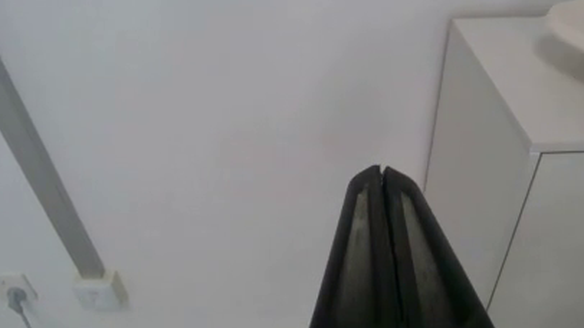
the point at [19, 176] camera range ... 0.843 m
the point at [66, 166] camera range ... 0.826 m
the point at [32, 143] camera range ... 0.788 m
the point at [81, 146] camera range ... 0.802 m
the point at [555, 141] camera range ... 0.387 m
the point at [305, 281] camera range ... 0.999 m
